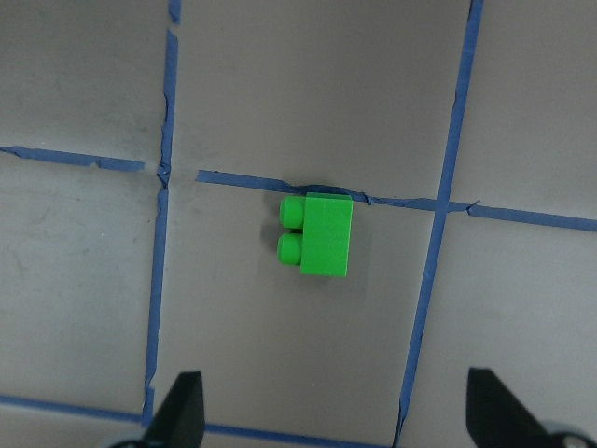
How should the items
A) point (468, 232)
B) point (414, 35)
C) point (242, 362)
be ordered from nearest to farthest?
point (414, 35), point (468, 232), point (242, 362)

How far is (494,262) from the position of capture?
0.380 m

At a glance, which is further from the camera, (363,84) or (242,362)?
(242,362)

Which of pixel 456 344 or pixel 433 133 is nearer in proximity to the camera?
pixel 433 133

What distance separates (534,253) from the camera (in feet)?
1.239

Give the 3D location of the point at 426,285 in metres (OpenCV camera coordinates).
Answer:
(0.112, 0.054, 0.385)

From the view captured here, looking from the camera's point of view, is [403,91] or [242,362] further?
[242,362]

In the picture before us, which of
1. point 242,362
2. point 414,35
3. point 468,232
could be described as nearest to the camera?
point 414,35

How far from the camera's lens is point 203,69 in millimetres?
355

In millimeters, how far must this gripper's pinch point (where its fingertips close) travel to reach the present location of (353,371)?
258

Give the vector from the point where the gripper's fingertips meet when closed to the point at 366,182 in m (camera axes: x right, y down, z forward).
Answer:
(0.044, -0.093, 0.209)

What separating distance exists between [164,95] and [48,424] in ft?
1.110

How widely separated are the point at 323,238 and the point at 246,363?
0.149 metres

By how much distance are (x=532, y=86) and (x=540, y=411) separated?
296mm

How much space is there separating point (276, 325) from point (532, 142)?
270 mm

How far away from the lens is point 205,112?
36.1cm

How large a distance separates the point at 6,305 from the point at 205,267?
0.192 m

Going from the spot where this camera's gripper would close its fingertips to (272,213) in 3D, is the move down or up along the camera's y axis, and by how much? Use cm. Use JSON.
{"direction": "up", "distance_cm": 6.7}

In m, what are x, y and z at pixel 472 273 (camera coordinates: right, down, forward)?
(0.152, 0.044, 0.382)

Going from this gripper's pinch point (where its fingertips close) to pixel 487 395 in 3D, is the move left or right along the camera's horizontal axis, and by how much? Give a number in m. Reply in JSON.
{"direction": "right", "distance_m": 0.044}

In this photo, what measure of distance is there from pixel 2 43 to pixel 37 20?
0.037 m

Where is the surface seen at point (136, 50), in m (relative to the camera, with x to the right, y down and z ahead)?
(-0.133, -0.141, 0.353)

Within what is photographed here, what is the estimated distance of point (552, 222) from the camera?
1.220ft

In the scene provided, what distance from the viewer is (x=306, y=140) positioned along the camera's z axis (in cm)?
36.3

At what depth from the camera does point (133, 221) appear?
0.381 meters

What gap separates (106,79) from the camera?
358 mm

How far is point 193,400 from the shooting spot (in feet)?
0.434
